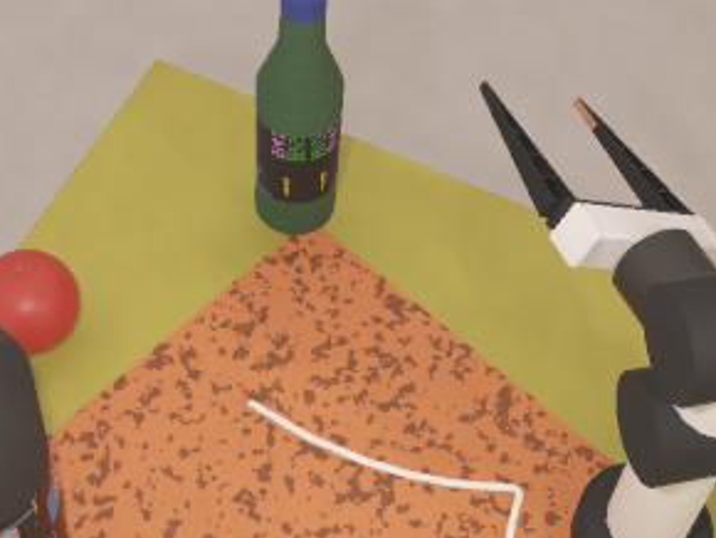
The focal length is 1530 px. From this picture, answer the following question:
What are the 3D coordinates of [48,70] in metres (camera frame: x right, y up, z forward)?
(-0.472, 0.302, 2.300)

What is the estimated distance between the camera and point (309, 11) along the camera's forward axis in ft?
3.097

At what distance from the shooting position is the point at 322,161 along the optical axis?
1057 millimetres

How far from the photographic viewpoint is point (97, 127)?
2245mm

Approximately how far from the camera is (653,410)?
0.827m

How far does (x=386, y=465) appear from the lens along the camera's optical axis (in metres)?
1.019

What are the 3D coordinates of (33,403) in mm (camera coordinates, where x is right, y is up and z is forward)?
(-166, -69, 782)

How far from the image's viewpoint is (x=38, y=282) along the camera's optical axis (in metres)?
1.011

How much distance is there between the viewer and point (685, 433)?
826mm

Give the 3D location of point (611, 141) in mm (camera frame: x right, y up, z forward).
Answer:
(176, 88, 1061)

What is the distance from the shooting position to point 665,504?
90.0cm

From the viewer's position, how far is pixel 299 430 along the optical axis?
1029 mm
